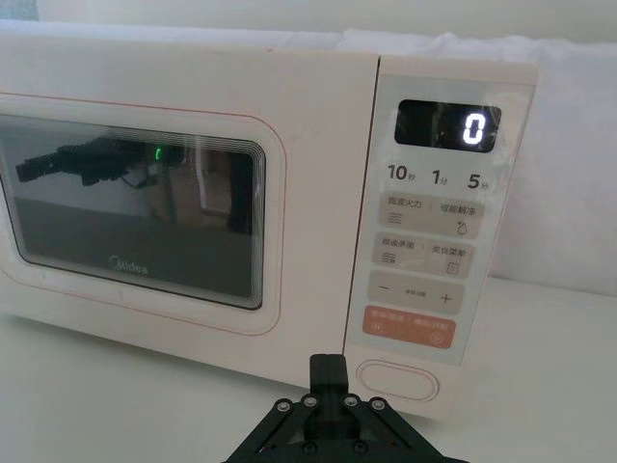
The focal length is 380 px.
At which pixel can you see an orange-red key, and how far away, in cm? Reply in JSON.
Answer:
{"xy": [410, 327], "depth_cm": 25.0}

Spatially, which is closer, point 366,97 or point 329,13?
point 366,97

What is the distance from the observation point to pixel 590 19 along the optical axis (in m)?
0.433

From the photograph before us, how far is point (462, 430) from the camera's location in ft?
0.936

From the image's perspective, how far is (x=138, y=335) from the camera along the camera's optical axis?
31.5 cm

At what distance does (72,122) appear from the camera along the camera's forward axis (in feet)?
0.843

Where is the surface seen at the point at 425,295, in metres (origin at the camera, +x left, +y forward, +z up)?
(-0.074, 0.240, -0.039)

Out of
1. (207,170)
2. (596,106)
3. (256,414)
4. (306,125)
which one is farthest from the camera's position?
(596,106)

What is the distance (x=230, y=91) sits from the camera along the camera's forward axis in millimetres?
225

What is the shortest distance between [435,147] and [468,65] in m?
0.043

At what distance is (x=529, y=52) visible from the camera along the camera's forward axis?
0.418 metres

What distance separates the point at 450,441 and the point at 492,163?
0.670ft

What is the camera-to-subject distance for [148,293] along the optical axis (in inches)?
11.72

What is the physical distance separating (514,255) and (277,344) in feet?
1.234

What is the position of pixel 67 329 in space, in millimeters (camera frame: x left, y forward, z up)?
(228, 357, -91)

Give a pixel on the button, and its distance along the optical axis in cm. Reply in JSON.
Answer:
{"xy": [397, 381], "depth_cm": 26.7}

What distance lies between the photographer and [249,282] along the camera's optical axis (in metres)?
0.275

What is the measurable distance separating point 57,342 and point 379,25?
0.507 m

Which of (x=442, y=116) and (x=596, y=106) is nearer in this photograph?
(x=442, y=116)
